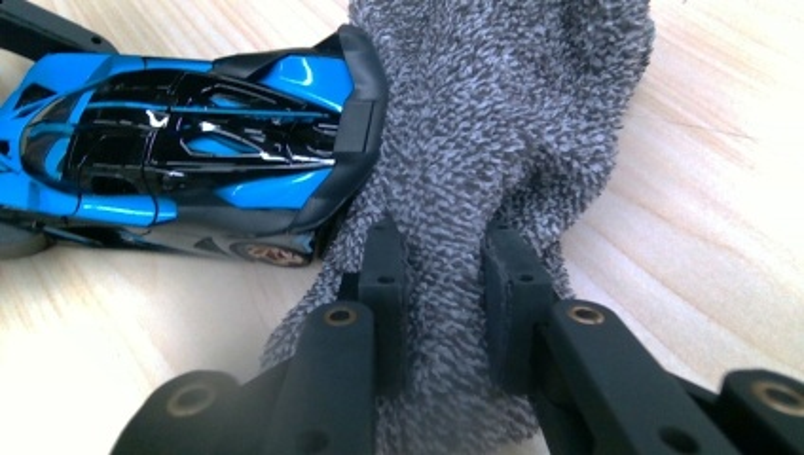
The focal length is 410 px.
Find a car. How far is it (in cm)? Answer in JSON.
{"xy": [200, 156], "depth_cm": 11.3}
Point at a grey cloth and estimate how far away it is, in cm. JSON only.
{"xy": [514, 71], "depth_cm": 9.6}
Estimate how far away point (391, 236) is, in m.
0.09
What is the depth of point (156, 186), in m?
0.11
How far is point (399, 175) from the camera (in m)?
0.10
